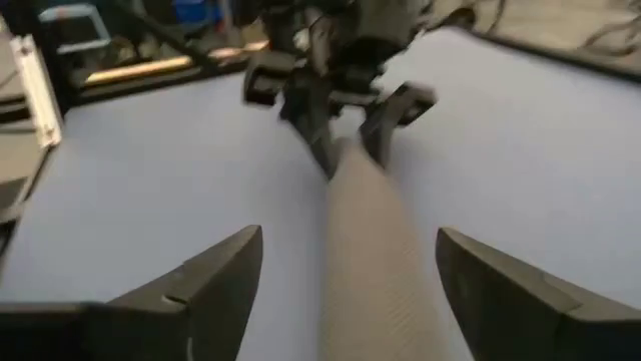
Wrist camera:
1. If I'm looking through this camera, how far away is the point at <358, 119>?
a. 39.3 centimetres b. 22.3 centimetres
a.
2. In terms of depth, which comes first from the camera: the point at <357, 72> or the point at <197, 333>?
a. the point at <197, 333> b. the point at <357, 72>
a.
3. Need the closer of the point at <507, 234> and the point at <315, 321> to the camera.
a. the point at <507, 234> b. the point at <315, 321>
b.
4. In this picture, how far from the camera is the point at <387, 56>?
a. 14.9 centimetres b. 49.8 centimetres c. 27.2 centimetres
c.
